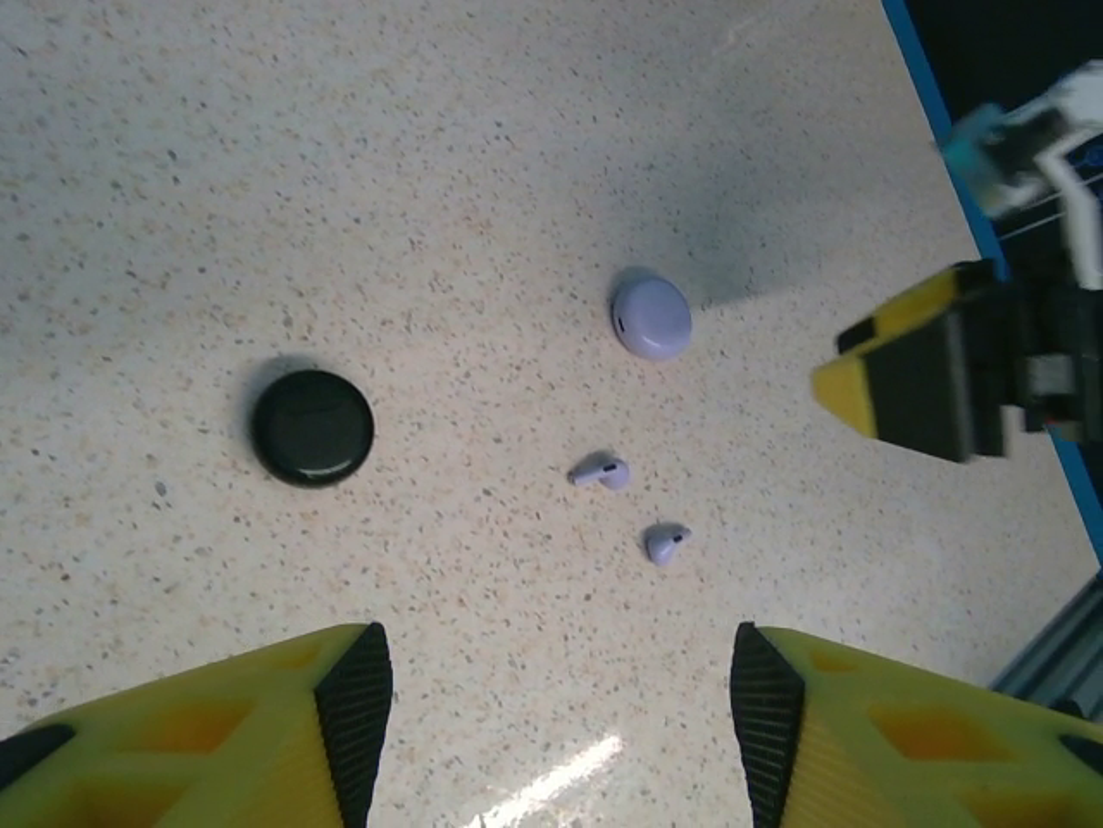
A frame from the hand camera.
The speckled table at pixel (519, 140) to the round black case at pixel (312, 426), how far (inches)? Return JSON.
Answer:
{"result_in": 8.3}
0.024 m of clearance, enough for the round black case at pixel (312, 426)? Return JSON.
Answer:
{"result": false}
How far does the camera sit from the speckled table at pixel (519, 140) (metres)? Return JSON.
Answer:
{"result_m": 0.381}
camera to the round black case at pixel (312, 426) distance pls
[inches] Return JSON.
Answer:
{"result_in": 10.6}
